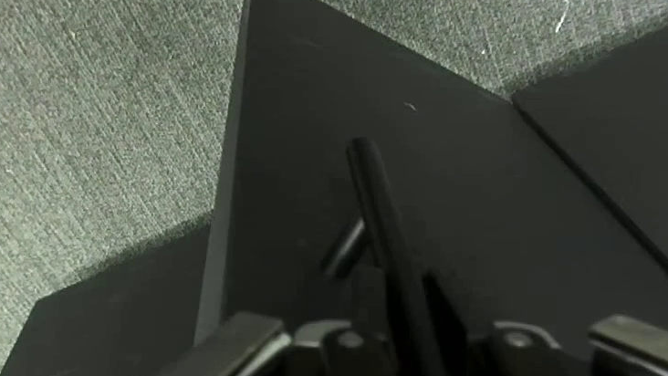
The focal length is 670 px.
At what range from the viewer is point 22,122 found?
86.1 centimetres

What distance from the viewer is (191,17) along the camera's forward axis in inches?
32.32

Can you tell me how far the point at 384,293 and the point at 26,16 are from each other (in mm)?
791

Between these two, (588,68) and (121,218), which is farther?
(121,218)

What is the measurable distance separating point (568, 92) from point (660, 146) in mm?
180

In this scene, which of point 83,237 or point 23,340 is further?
point 83,237

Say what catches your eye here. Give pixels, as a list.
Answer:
- slim black bar handle (382,208)

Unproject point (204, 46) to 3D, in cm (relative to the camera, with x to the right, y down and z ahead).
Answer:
(-16.1, -17.5, 83.8)

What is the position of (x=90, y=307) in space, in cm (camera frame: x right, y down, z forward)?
(-29.3, 14.3, 78.2)

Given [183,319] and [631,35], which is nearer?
[183,319]

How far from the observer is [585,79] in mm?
776

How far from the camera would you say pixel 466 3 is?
83.2 cm

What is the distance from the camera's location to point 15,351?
0.759m

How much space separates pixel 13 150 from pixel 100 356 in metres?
0.355

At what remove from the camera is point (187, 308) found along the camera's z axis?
2.278 feet

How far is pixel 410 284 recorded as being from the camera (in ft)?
0.519

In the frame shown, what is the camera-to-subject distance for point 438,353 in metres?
0.130

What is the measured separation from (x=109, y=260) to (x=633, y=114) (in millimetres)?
703
